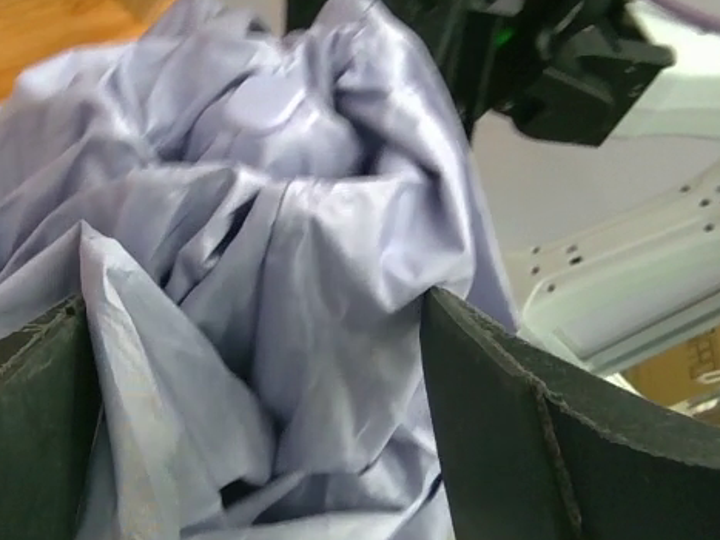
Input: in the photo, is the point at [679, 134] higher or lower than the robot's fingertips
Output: The point at [679, 134] is higher in the photo.
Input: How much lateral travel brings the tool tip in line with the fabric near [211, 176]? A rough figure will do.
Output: Just about 0.01m left.
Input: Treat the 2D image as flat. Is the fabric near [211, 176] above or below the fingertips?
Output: In the 2D image, the fabric near [211, 176] is above the fingertips.
